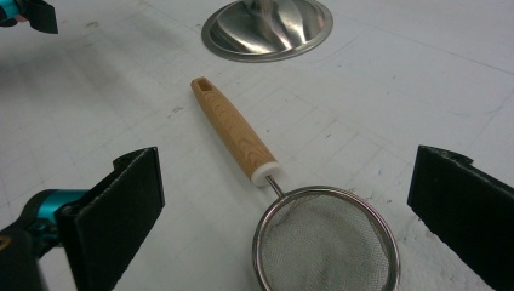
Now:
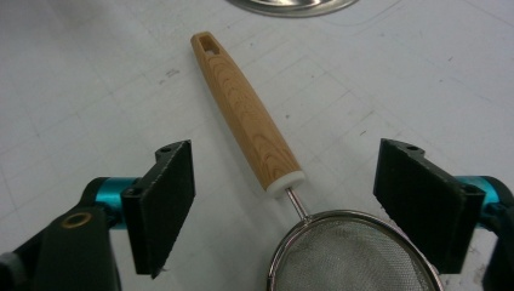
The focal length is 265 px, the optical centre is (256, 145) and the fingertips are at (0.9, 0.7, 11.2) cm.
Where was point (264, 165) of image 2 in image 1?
[247, 160]
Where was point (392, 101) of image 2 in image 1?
[350, 111]
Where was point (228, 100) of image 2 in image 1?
[219, 119]
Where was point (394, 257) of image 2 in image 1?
[356, 221]
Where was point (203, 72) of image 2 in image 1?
[200, 105]
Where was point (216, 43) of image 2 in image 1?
[209, 83]
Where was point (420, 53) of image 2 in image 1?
[370, 76]
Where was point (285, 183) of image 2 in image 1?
[264, 171]
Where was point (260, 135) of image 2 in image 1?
[243, 139]
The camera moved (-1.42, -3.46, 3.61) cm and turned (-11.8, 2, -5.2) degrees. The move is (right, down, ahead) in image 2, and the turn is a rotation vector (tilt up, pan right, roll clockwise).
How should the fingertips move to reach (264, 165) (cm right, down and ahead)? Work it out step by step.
Same point in image 1: (247, 160)
Lens distortion: small
With the camera's turn undone = (247, 160) rotated by (11.8, -2, 5.2) degrees = (239, 104)
Parallax in y = 104 - 165 = -61 px
Pixels from centre = 104 - 145 = -41 px
Depth = (focal length × move down - pixels from centre × move ahead) / parallax = (265 × (-3.46) - (-41) × 3.61) / (-61) = (-916.9 - (-148.01)) / (-61) = -768.89 / (-61) = 12.6 cm
Right of the camera = (x - centre x) × depth / focal length = (264 - 256) × 12.6 / 265 = 0.4 cm
Down from the camera = (y - centre y) × depth / focal length = (165 - 145) × 12.6 / 265 = 1.0 cm
From the fingertips = (right, down, depth) - fingertips = (0.4, 1.0, 12.6) - (0.9, 0.7, 11.2) = (-0.5, 0.3, 1.4) cm
Between the fingers? maybe
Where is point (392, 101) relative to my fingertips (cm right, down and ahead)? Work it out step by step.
Same point in image 1: (350, 111)
Lens distortion: small
With the camera's turn undone = (350, 111) rotated by (11.8, -2, 5.2) degrees = (349, 63)
Parallax in x = 349 - 392 = -43 px
Pixels from centre = 349 - 256 = 93 px
Depth = (focal length × move right - pixels from centre × move ahead) / parallax = (265 × (-1.42) - 93 × 3.61) / (-43) = (-376.3 - 335.73) / (-43) = -712.03 / (-43) = 16.6 cm
Right of the camera = (x - centre x) × depth / focal length = (392 - 256) × 16.6 / 265 = 8.5 cm
Down from the camera = (y - centre y) × depth / focal length = (101 - 145) × 16.6 / 265 = -2.8 cm
From the fingertips = (right, down, depth) - fingertips = (8.5, -2.8, 16.6) - (0.9, 0.7, 11.2) = (7.6, -3.5, 5.4) cm
Between the fingers? no
